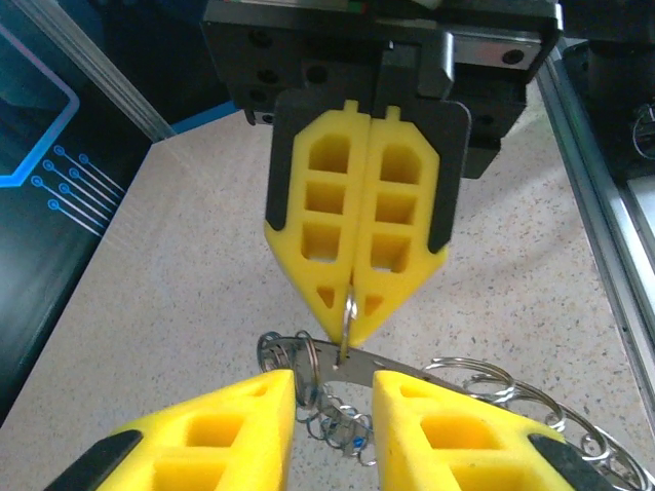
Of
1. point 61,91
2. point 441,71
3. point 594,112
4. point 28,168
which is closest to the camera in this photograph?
point 441,71

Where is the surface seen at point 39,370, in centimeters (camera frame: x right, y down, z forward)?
(-40.7, 17.6, 55.9)

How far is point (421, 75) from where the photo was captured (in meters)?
0.103

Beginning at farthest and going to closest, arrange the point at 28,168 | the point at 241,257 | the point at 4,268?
1. the point at 28,168
2. the point at 4,268
3. the point at 241,257

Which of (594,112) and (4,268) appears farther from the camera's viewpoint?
(4,268)

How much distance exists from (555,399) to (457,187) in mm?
238

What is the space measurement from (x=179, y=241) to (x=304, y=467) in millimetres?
379

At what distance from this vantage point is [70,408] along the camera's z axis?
48.4cm

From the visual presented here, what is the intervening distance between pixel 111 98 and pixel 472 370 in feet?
2.714

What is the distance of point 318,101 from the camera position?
0.106 m

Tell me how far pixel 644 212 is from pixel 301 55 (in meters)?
0.326

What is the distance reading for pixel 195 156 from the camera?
71.7 cm

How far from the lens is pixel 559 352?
0.934ft

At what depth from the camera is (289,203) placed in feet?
0.350

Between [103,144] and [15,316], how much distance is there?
1.155ft

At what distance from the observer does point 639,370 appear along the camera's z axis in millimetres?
259

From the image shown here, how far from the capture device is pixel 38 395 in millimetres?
526

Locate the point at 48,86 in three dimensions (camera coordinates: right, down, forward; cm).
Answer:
(-48.5, -27.6, 68.7)

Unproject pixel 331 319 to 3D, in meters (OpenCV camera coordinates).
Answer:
(0.001, 0.020, 0.108)

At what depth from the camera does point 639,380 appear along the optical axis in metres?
0.256

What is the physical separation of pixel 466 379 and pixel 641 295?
137 mm

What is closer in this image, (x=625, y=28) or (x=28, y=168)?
(x=625, y=28)

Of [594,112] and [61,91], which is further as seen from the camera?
[61,91]
